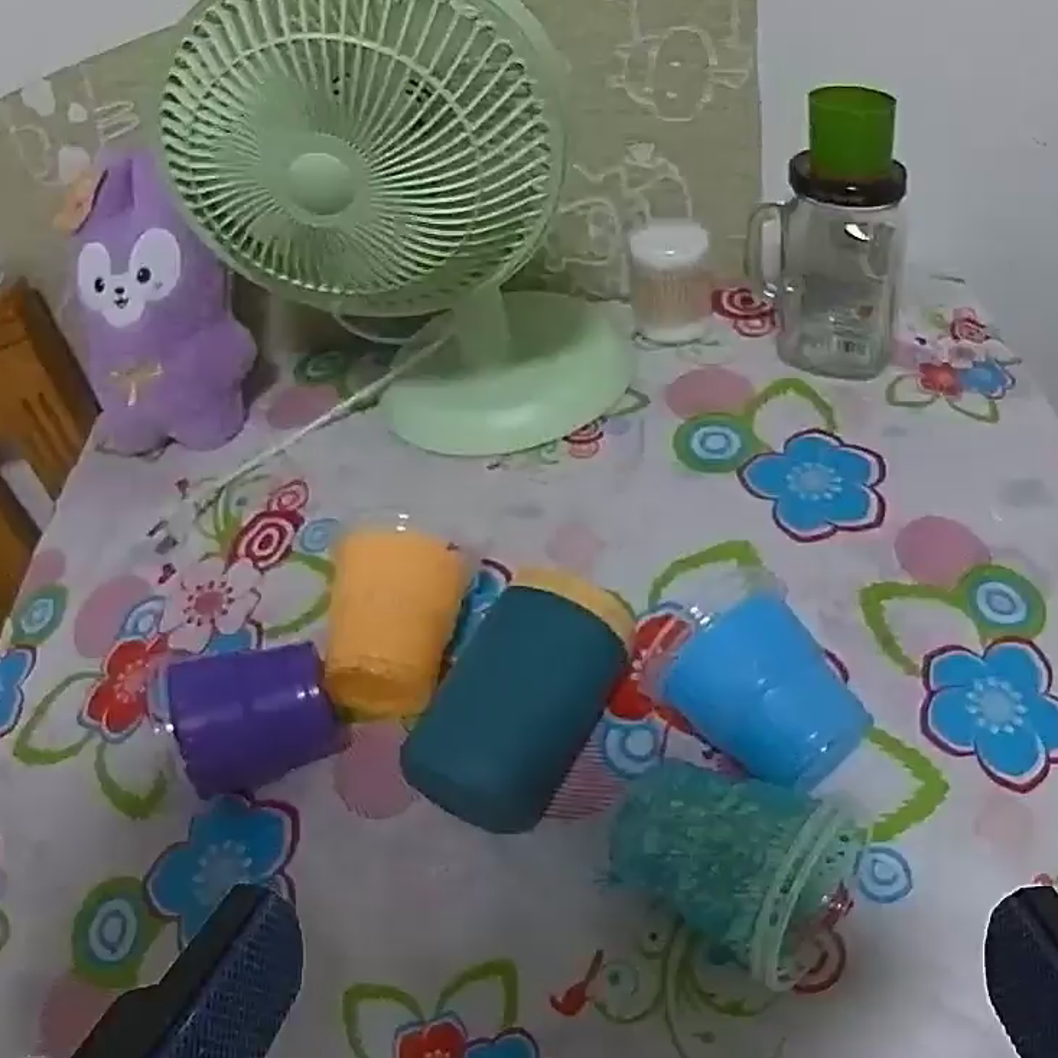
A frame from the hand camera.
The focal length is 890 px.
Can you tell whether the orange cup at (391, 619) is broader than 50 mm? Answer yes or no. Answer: yes
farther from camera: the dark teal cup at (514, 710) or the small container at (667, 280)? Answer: The small container is the more distant one.
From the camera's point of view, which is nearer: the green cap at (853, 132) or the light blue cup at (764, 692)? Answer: The light blue cup is in front.
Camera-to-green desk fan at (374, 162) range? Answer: I'd say 341 mm.
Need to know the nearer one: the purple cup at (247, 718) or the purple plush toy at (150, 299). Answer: The purple cup, I think.
